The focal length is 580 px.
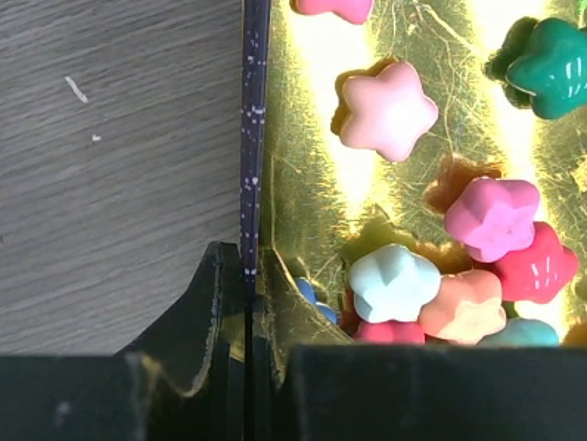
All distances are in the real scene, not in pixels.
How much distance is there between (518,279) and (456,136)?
0.161 ft

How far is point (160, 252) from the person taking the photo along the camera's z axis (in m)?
0.206

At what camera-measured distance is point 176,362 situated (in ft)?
0.252

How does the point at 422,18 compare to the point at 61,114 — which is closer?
the point at 422,18

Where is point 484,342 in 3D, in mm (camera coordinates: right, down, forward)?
(61, 39, 191)

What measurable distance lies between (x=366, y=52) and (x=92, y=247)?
0.115 meters

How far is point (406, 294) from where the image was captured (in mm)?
182

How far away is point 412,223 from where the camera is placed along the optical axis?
190mm

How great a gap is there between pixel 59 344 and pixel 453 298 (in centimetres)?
13.9

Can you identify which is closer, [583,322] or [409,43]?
[409,43]

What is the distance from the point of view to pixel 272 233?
0.617 ft

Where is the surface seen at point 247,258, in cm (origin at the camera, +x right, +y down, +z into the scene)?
(-1.0, 0.8, 12.2)

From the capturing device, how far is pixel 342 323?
0.643ft

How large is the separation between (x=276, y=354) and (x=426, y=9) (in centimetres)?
12.9

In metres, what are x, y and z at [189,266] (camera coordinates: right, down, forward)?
(-0.037, 0.016, 0.208)

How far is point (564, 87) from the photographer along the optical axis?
174 millimetres

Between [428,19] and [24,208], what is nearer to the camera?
[428,19]

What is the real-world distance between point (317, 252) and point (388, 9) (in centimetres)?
7.9

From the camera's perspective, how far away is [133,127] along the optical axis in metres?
0.197

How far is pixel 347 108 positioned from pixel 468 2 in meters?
0.048

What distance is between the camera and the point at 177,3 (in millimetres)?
191
